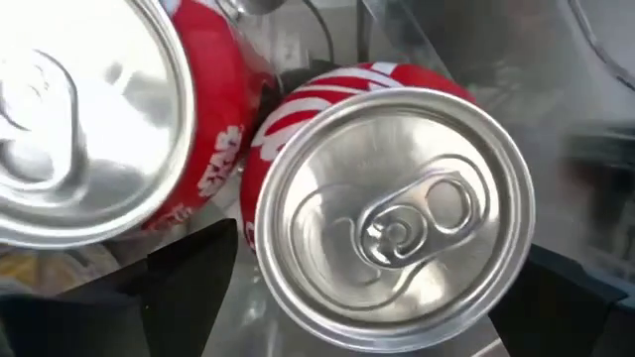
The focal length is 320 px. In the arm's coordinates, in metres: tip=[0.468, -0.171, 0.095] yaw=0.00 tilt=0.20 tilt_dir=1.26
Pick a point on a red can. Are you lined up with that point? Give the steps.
Red can: at (391, 238)
Spot straight below the gripper: (350, 237)
Error right in the picture: about 0.001 m
Error up in the picture: about 0.015 m
Picture right, in the arm's axes = (cos(yaw), sin(yaw)) = (cos(0.00), sin(0.00)) = (1.000, 0.000)
Picture up, in the arm's axes = (-sin(yaw), cos(yaw)) = (0.000, 1.000)
Move = error right * picture right + error up * picture up = 0.001 * (1.000, 0.000) + 0.015 * (0.000, 1.000) = (0.001, 0.015) m
Goal = tip + move = (0.468, -0.171) + (0.001, 0.015) = (0.469, -0.156) m
Length of the move = sqrt(0.001^2 + 0.015^2) = 0.015 m
Lined up (within 0.02 m)? 0.015 < 0.02, so yes
